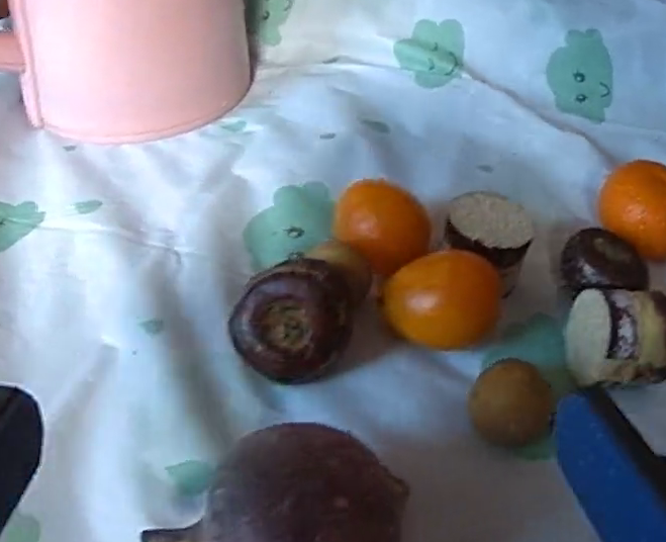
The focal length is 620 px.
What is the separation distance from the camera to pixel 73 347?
20.7cm

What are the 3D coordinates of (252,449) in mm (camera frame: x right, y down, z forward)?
(-18, 41, 137)

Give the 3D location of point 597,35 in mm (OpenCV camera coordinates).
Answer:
(169, -143, 343)

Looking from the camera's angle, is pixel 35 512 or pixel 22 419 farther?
pixel 35 512

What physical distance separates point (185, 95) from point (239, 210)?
0.302 feet

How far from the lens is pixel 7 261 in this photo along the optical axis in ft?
0.79

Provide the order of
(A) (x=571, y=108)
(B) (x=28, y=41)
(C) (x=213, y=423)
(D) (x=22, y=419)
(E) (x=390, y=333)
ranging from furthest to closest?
(A) (x=571, y=108)
(B) (x=28, y=41)
(E) (x=390, y=333)
(C) (x=213, y=423)
(D) (x=22, y=419)

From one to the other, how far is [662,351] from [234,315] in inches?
5.58

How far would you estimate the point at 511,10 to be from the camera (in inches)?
13.94

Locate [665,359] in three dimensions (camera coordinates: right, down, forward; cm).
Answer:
(11.0, 3.1, 18.2)

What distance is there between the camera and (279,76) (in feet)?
1.21

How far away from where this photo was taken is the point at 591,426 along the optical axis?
0.319 feet

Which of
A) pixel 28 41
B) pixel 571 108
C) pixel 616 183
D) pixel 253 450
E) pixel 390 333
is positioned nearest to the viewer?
pixel 253 450

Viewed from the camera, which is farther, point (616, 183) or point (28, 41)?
point (28, 41)

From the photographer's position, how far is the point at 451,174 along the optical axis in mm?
291

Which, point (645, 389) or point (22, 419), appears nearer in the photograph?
point (22, 419)

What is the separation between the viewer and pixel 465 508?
0.17 m

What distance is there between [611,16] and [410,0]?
0.436 ft

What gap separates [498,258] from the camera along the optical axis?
215 millimetres

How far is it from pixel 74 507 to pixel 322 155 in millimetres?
198

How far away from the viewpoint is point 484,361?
0.21 meters

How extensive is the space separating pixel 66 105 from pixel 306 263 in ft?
0.64

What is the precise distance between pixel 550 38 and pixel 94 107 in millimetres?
275
